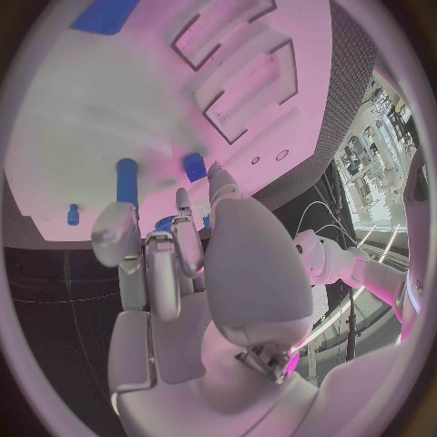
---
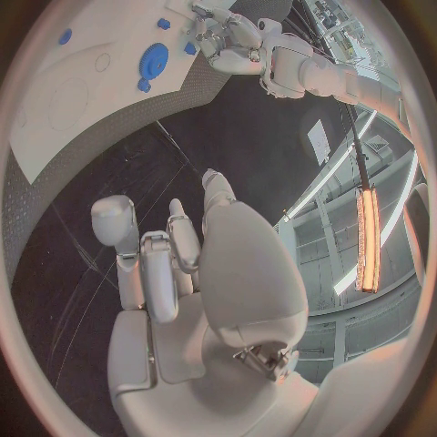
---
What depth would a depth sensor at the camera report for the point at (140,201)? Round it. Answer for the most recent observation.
Approximately 27 inches
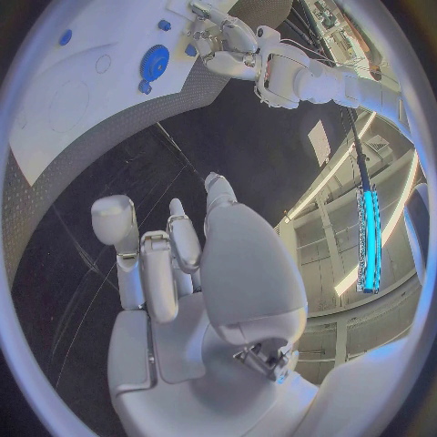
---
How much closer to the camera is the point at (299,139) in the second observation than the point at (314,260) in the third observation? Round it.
47 inches
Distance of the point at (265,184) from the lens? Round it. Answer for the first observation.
Approximately 10 inches
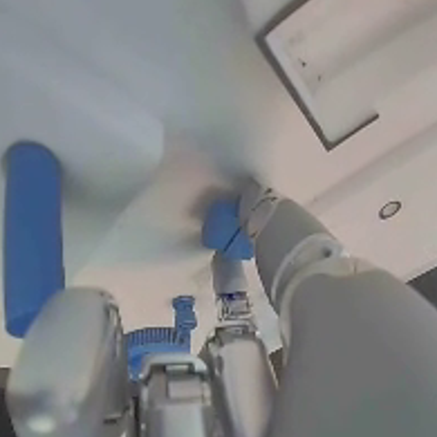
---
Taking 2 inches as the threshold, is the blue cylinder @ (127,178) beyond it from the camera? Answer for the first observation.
Yes
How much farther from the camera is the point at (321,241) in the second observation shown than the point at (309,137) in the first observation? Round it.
72 inches
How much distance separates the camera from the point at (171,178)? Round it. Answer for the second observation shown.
Approximately 33 inches
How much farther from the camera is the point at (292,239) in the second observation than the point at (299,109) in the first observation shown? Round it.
81 inches
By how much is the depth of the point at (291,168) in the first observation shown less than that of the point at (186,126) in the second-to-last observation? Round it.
24 inches
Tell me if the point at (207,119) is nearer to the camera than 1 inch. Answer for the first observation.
No
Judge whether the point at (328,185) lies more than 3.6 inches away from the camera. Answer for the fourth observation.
Yes
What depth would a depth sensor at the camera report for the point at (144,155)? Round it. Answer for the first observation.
Approximately 3 inches
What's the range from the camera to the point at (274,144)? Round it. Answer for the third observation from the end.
Approximately 34 inches
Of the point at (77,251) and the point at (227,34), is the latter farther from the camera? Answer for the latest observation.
No
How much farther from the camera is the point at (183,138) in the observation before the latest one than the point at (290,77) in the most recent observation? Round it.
32 inches
